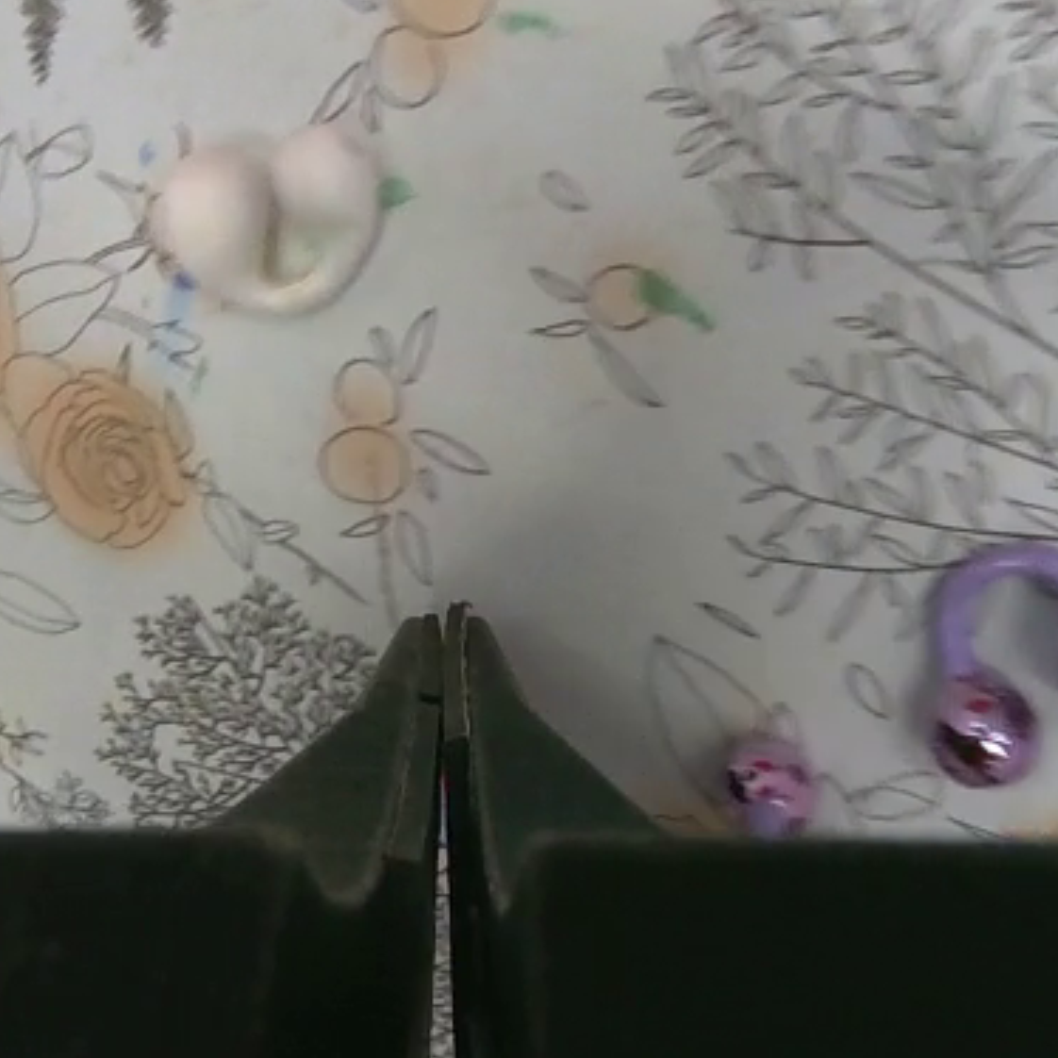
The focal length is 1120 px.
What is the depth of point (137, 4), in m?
0.15
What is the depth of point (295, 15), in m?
0.14
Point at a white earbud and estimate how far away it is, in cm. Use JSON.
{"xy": [244, 219], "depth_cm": 14.9}
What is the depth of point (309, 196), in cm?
14.6
